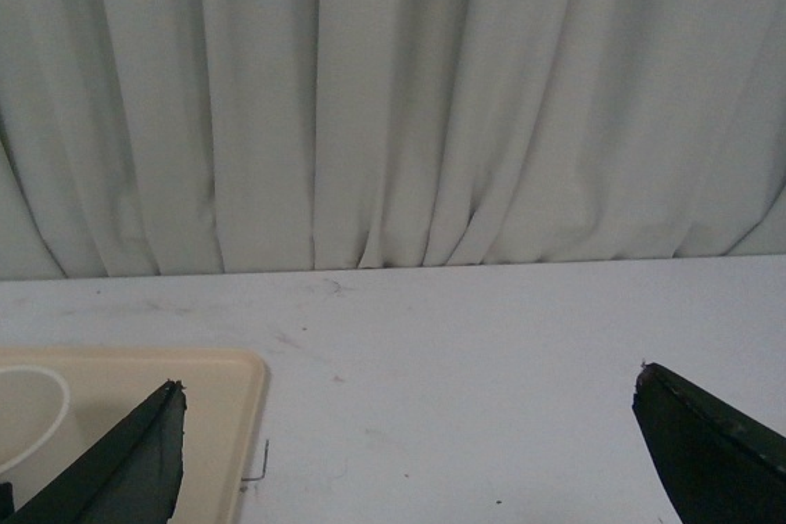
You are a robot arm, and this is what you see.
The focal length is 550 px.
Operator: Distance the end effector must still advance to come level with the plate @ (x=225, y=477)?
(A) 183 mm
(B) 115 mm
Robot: A
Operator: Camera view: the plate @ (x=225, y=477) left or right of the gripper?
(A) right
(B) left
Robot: B
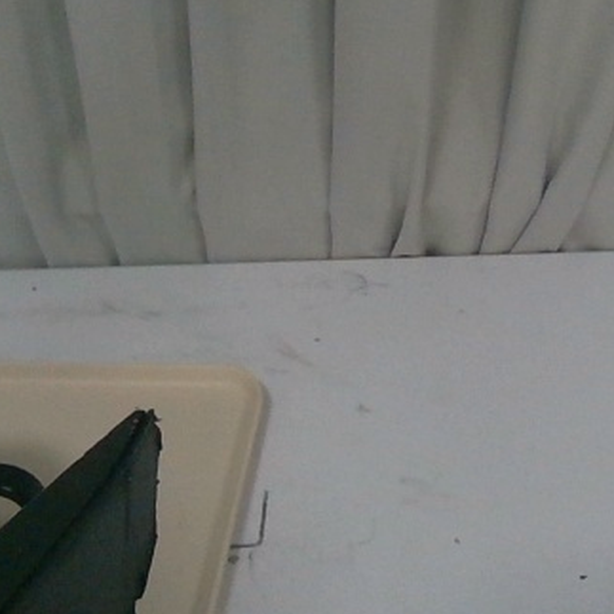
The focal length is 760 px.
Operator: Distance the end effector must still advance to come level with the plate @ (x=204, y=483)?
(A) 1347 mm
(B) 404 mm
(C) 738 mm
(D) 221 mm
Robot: D
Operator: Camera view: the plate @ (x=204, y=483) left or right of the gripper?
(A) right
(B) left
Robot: B
